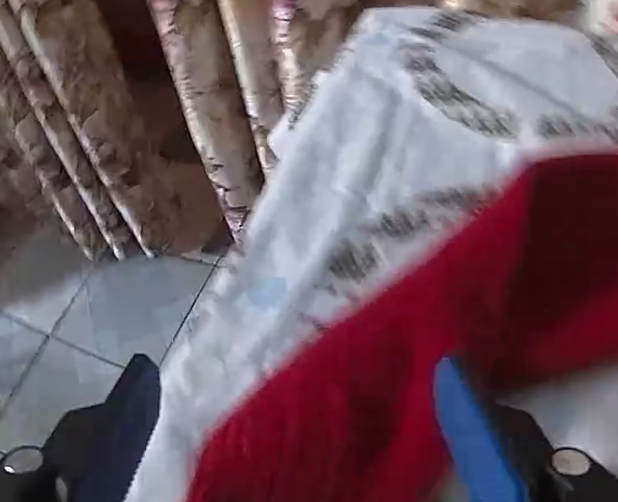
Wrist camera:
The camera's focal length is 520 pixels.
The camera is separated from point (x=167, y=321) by 109 centimetres.
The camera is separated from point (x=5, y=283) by 121 centimetres.
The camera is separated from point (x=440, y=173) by 25 centimetres.
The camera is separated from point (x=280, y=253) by 23 centimetres.
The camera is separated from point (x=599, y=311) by 18 centimetres.
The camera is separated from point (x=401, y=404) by 16 centimetres.
